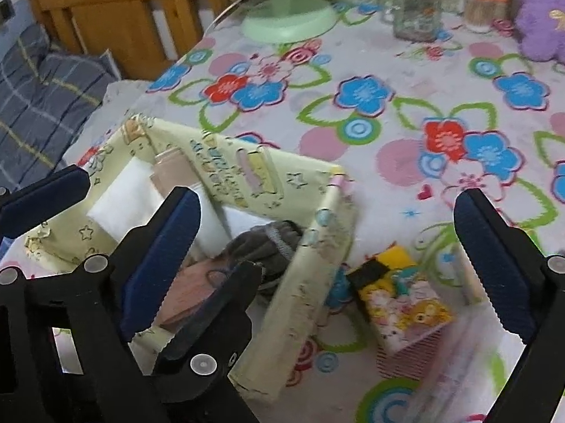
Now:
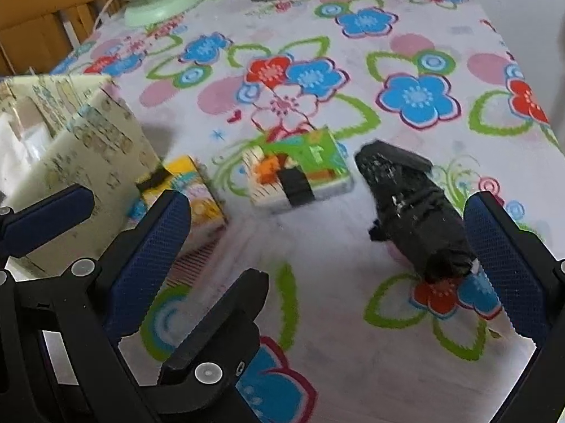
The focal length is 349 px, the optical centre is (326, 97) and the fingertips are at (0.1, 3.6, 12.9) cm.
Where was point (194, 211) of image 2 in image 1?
[426, 313]
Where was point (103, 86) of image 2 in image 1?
[335, 179]
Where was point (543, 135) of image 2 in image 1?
out of view
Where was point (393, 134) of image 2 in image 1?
out of view
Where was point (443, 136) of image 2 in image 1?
out of view
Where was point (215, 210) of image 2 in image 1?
[445, 310]
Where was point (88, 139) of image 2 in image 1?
[324, 249]
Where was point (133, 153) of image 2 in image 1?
[343, 243]
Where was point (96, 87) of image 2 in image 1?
[314, 174]
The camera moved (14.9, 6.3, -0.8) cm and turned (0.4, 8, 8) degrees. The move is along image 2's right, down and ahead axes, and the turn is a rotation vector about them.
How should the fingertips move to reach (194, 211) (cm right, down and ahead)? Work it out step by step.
Same point in image 1: (426, 313)
Lens distortion: too large to triangulate
Depth by eye ≈ 21.5 cm
Right of the camera ≈ -8.9 cm
Down from the camera ≈ 7.8 cm
From the fingertips = (right, down, depth) - fingertips = (-8.9, 7.8, 21.5) - (0.1, 3.6, 12.9) = (-9.0, 4.2, 8.6) cm
Would the fingertips close on that exact spot? no
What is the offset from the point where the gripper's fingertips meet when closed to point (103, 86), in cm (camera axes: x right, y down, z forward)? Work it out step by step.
Same point in image 1: (335, 179)
Lens distortion: too large to triangulate
Depth by eye ≈ 21.7 cm
Right of the camera ≈ -16.3 cm
Down from the camera ≈ -0.8 cm
From the fingertips = (right, down, depth) - fingertips = (-16.3, -0.8, 21.7) - (0.1, 3.6, 12.9) = (-16.4, -4.4, 8.8) cm
Would the fingertips close on that exact spot? no
